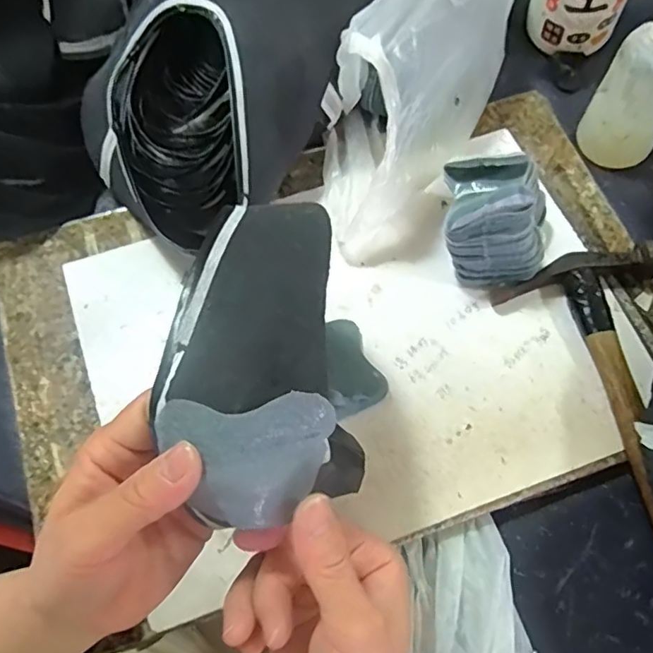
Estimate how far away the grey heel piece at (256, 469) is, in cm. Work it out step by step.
Opposite edges: (155, 426), (336, 426)
Real size ≈ 7.2 cm
Apparent size = 336 − 155 = 181 px
Focal length ≈ 540 px
Distance from the camera = focal length × real size ÷ apparent size = 540 × 7.2 ÷ 181 = 21.5 cm
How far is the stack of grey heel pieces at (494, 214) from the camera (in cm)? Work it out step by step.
Opposite edges: (491, 157), (491, 290)
Real size ≈ 9.9 cm
Apparent size = 290 − 157 = 133 px
Distance from the camera = focal length × real size ÷ apparent size = 540 × 9.9 ÷ 133 = 40.2 cm
